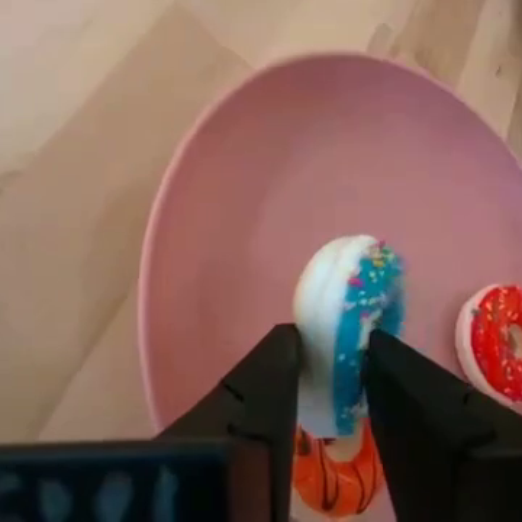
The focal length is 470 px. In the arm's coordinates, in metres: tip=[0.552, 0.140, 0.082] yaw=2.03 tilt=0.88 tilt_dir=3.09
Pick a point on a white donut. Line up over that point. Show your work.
White donut: pixel (348, 322)
Spot straight below the gripper: (242, 377)
Error right in the picture ≈ -0.004 m
Error up in the picture ≈ 0.003 m
Picture right, in the arm's axes = (cos(yaw), sin(yaw)) = (cos(2.03), sin(2.03)) = (-0.443, 0.896)
Picture up, in the arm's axes = (-sin(yaw), cos(yaw)) = (-0.896, -0.443)
Move = error right × picture right + error up × picture up = -0.004 × (-0.443, 0.896) + 0.003 × (-0.896, -0.443) = (-0.001, -0.005) m
Target = tip + move = (0.552, 0.140) + (-0.001, -0.005) = (0.551, 0.135) m
Length of the move = √((-0.001)² + (-0.005)²) = 0.005 m
Lined up to begin with (within 0.02 m)? 0.005 < 0.02, so yes
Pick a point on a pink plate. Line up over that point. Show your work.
Pink plate: pixel (247, 218)
Spot straight below the gripper: (242, 377)
Error right in the picture ≈ -0.007 m
Error up in the picture ≈ 0.049 m
Picture right, in the arm's axes = (cos(yaw), sin(yaw)) = (cos(2.03), sin(2.03)) = (-0.443, 0.896)
Picture up, in the arm's axes = (-sin(yaw), cos(yaw)) = (-0.896, -0.443)
Move = error right × picture right + error up × picture up = -0.007 × (-0.443, 0.896) + 0.049 × (-0.896, -0.443) = (-0.041, -0.028) m
Target = tip + move = (0.552, 0.140) + (-0.041, -0.028) = (0.511, 0.112) m
Length of the move = √((-0.041)² + (-0.028)²) = 0.050 m
Lined up to begin with (within 0.02 m)? 0.050 ≥ 0.02, so no
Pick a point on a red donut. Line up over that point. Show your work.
Red donut: pixel (509, 342)
Spot straight below the gripper: (242, 377)
Error right in the picture ≈ 0.109 m
Error up in the picture ≈ 0.019 m
Picture right, in the arm's axes = (cos(yaw), sin(yaw)) = (cos(2.03), sin(2.03)) = (-0.443, 0.896)
Picture up, in the arm's axes = (-sin(yaw), cos(yaw)) = (-0.896, -0.443)
Move = error right × picture right + error up × picture up = 0.109 × (-0.443, 0.896) + 0.019 × (-0.896, -0.443) = (-0.065, 0.089) m
Target = tip + move = (0.552, 0.140) + (-0.065, 0.089) = (0.487, 0.229) m
Length of the move = √((-0.065)² + 0.089²) = 0.110 m
Lined up to begin with (within 0.02 m)? 0.110 ≥ 0.02, so no
